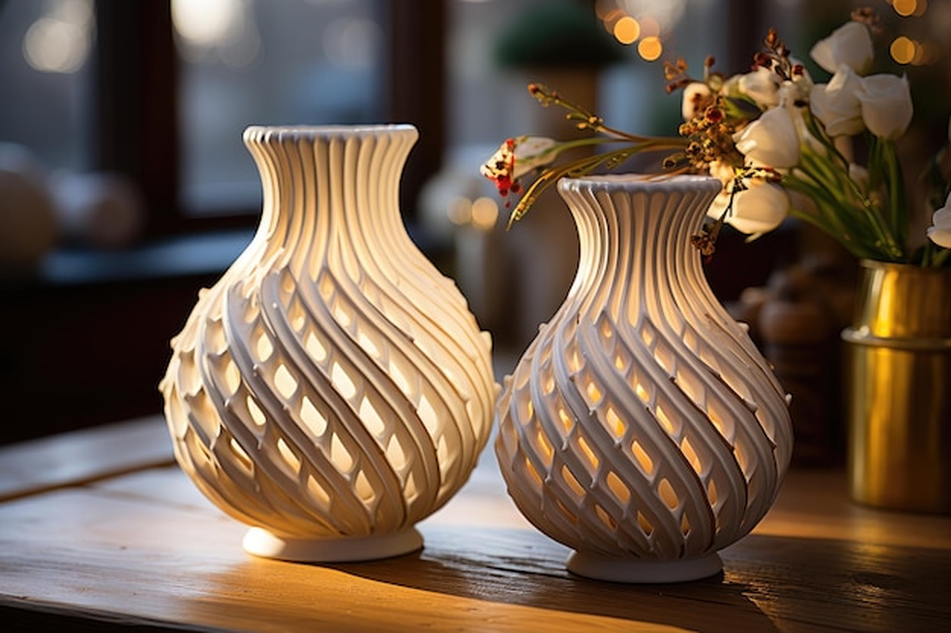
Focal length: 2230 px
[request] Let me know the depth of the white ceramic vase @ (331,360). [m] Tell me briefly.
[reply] Approximately 1.26 m.
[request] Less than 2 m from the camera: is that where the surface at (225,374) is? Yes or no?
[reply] yes
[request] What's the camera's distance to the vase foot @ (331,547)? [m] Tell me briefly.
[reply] The camera is 1.32 m from the vase foot @ (331,547).
